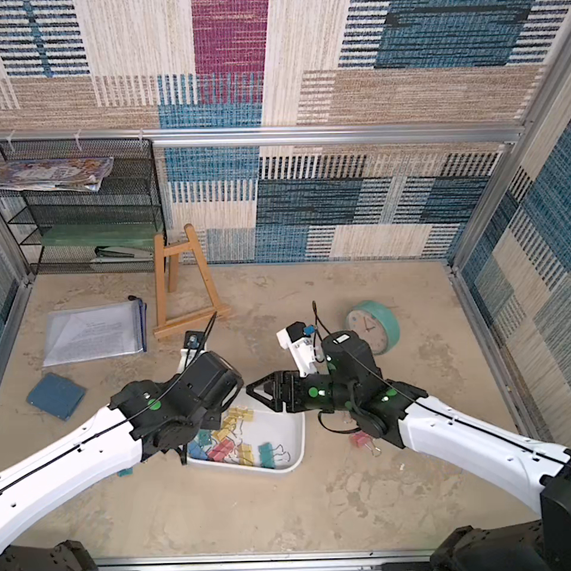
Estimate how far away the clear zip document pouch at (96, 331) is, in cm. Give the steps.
Endpoints: (46, 339), (146, 323)
True size ≈ 24.3 cm
Size in pixels = √((146 - 46)² + (339 - 323)²) = 101 px
Focal length ≈ 450 px
Depth = focal length × true size / size in pixels = 450 × 24.3 / 101 = 108.3 cm
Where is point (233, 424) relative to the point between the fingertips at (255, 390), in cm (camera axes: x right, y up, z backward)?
-3.7, -9.5, -12.9
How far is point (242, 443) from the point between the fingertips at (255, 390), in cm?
16.6
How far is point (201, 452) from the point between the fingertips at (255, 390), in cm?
18.7
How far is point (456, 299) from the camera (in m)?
1.159
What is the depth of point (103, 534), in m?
0.816
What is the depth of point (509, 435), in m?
0.505
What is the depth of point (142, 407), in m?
0.528
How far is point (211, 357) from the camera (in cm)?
58.2
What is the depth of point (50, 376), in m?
1.017
